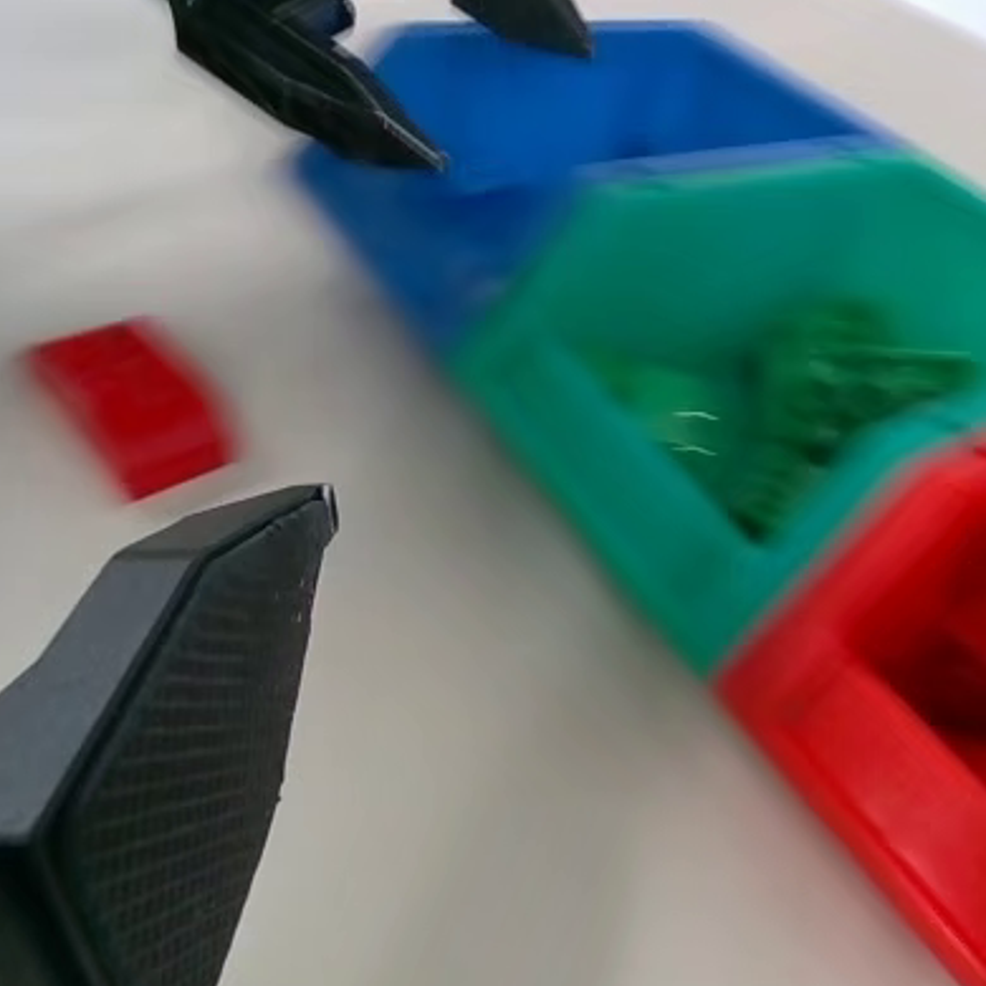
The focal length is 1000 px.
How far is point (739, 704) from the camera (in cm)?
21.5
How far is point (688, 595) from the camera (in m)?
0.227
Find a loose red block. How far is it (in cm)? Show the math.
Pixel: (130, 408)
Edge pixels: (86, 440), (186, 362)
Size in the image = √((186 - 86)² + (440 - 362)²) = 127 px
Physical size ≈ 3.2 cm
Depth = focal length · physical size / size in the image = 1000 · 3.2 / 127 = 25.2 cm
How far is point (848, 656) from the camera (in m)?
0.202
